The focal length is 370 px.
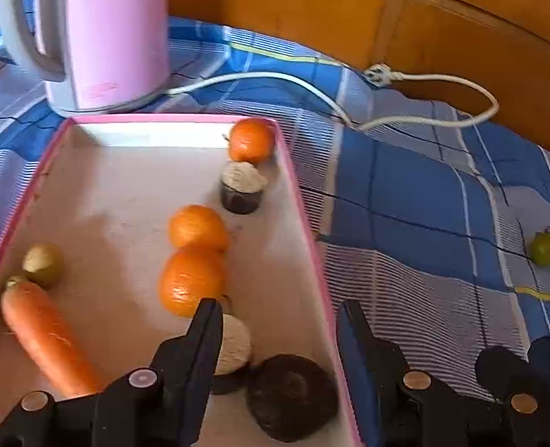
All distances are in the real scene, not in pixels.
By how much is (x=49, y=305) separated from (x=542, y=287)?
0.377m

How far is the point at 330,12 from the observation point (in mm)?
429

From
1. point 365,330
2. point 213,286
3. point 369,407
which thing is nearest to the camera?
point 369,407

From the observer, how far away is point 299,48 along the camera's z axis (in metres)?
0.461

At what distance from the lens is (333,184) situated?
31.3 centimetres

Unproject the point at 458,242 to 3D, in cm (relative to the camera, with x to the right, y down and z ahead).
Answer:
(15.9, 1.7, 29.1)

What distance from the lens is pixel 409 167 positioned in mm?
335

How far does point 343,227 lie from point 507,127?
1.336 ft

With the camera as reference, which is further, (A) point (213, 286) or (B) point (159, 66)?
(B) point (159, 66)

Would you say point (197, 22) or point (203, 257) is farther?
point (197, 22)

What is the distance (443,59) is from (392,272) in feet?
1.175

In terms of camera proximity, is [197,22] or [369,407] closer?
[369,407]

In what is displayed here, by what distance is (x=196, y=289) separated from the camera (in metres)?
0.178

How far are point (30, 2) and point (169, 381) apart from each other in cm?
65.3

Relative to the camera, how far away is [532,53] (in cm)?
39.6

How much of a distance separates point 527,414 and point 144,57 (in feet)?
1.231

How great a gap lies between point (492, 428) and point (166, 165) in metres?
0.278

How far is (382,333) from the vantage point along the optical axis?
0.706ft

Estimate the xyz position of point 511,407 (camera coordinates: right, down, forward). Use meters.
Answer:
(0.053, 0.042, 0.063)

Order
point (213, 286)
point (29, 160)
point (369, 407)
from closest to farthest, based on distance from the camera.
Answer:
point (369, 407) → point (213, 286) → point (29, 160)

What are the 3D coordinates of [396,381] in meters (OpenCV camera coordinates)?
(0.028, 0.037, 0.078)

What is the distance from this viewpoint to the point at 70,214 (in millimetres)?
234

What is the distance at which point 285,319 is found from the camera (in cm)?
20.8
